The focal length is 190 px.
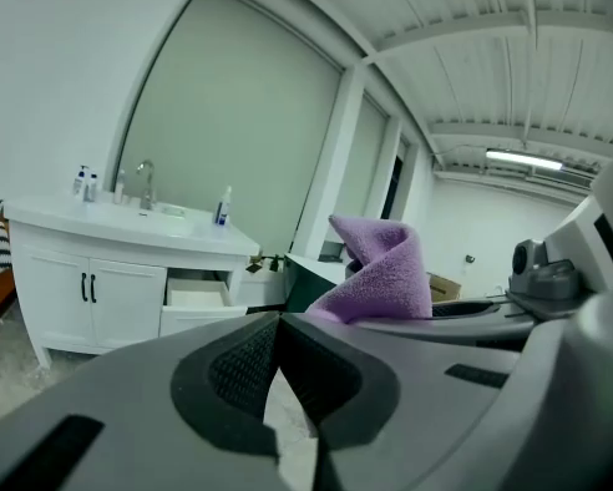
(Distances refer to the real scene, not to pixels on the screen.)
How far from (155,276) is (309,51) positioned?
2.135 metres

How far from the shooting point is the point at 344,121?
1577 millimetres

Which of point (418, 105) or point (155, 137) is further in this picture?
point (418, 105)

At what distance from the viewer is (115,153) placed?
0.645m

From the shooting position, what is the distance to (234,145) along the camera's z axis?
118.4cm

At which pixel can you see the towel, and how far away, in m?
(380,272), 0.110 m

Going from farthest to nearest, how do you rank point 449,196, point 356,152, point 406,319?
point 449,196 > point 356,152 > point 406,319

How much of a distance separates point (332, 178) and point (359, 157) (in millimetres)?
743

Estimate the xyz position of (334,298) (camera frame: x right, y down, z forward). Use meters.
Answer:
(0.017, 0.032, 0.115)

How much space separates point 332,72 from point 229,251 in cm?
202.7

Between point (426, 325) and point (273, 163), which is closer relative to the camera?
point (426, 325)

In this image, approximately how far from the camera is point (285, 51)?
1.105m

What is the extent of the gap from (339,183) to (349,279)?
5.927 ft

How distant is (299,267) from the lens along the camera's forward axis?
1226mm

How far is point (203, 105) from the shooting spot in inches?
36.47

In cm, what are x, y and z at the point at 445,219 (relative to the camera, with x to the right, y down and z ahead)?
(312.9, -49.1, 381.7)

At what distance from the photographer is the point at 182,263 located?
25.15 inches

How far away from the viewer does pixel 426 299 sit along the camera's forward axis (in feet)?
0.343
